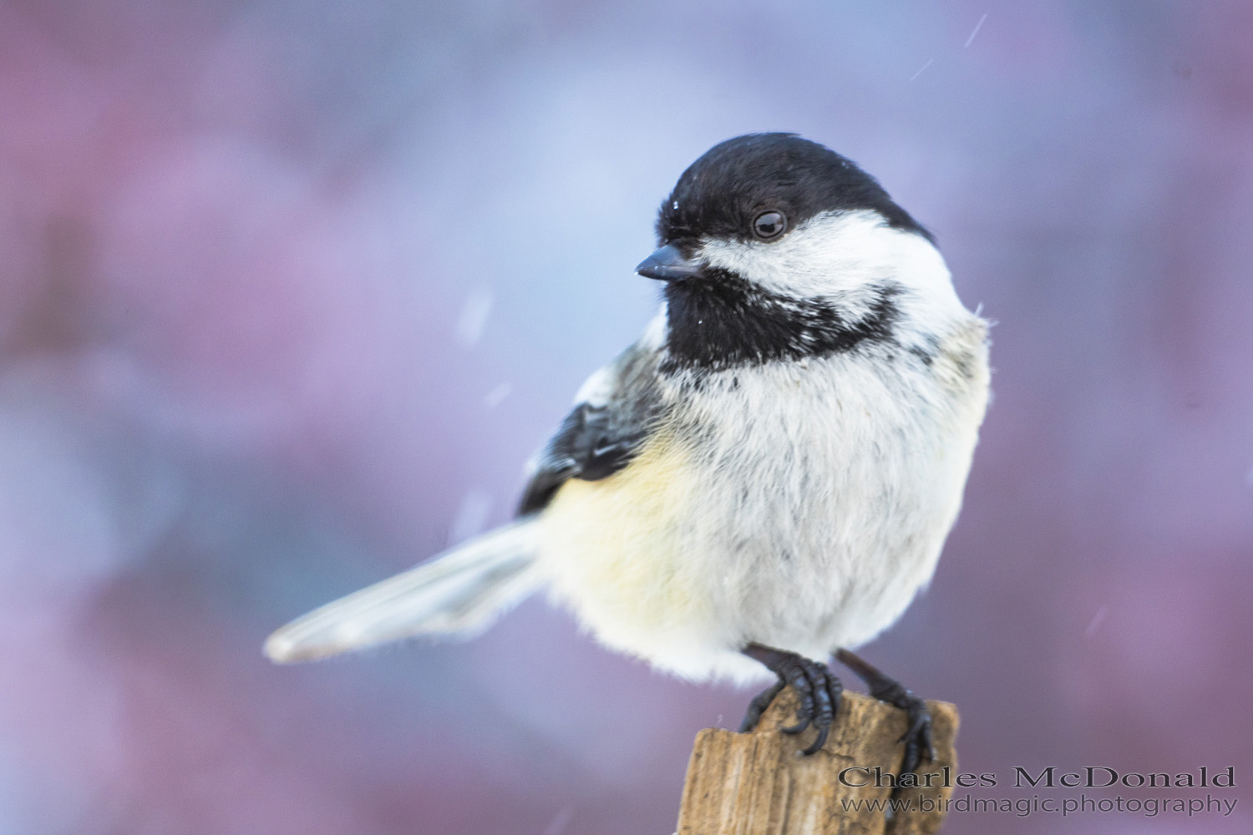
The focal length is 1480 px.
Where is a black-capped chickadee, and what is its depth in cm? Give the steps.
Position in the image: (737, 448)
Opposite edges: (306, 659), (932, 243)
Span in the image = √((932 - 306)² + (659 - 243)²) = 752 px
Real span ≈ 8.8 cm
Depth = focal length × real span / span in the image = 1480 × 8.8 / 752 = 17.3 cm
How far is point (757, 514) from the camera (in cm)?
16.8
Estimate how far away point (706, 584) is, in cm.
17.3
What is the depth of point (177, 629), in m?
0.220
